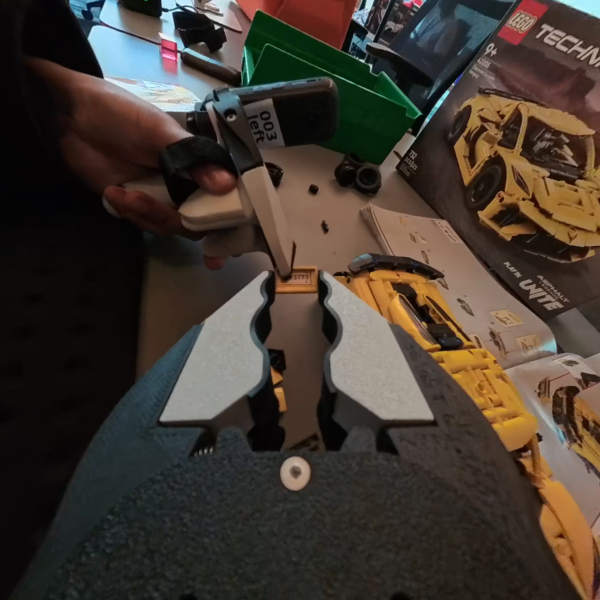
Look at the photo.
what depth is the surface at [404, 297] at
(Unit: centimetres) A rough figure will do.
21 cm

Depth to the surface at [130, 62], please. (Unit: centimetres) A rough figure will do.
39 cm

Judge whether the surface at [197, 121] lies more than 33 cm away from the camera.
no

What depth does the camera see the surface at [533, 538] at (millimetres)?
45 mm

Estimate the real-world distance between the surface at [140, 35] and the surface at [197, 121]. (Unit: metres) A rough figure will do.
0.48 m

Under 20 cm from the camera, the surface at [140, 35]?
no

